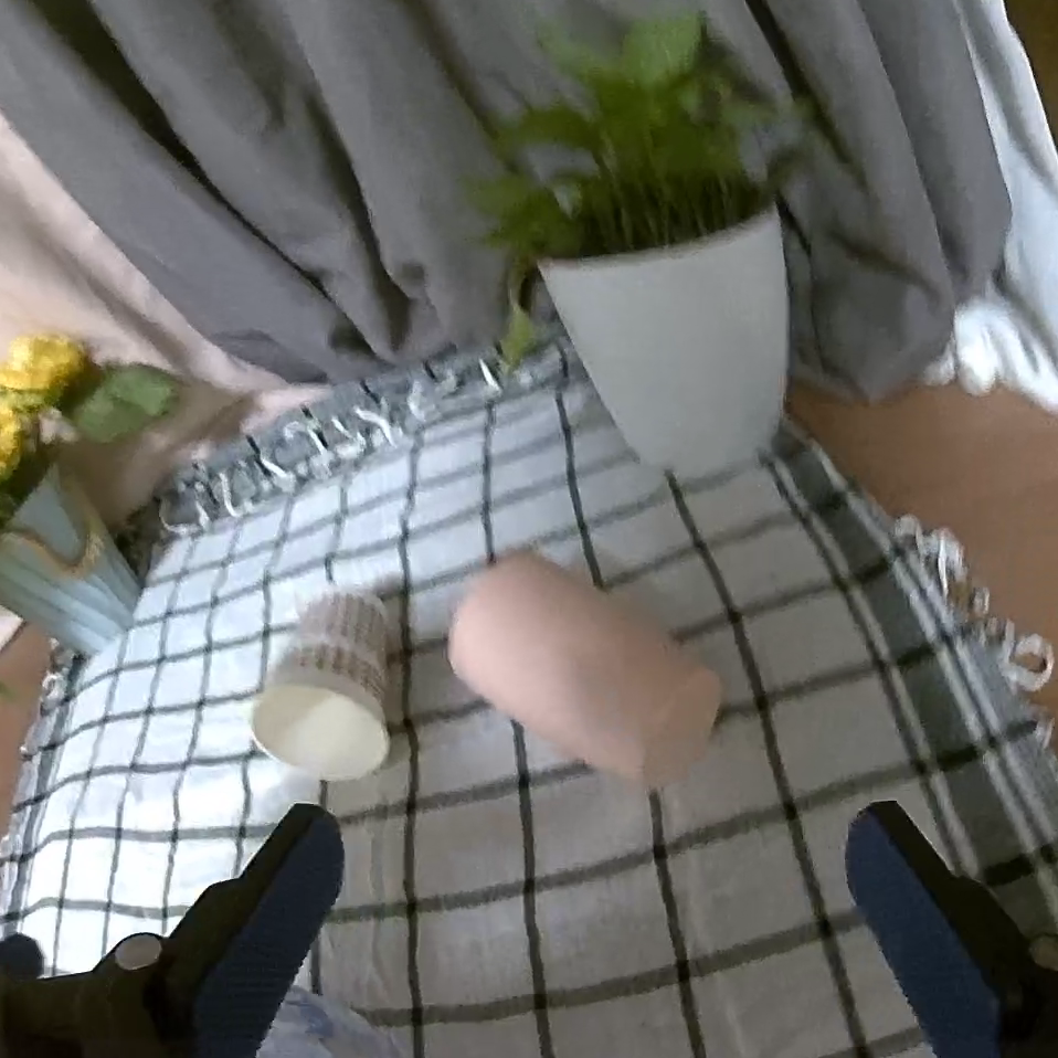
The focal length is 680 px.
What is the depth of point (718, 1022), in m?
0.217
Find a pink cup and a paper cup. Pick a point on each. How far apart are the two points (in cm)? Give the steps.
Pink cup: at (556, 653), depth ≈ 27.3 cm
Paper cup: at (321, 708), depth ≈ 30.5 cm
Offset in the image plane ≈ 11.8 cm
Depth offset = 30.5 − 27.3 = 3.2 cm
Distance = √(offset in the image plane² + depth offset²) = √(11.8² + 3.2²) = 12.2 cm
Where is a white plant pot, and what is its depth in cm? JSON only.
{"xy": [678, 334], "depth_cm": 32.6}
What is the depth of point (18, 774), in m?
0.440
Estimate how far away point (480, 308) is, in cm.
47.2
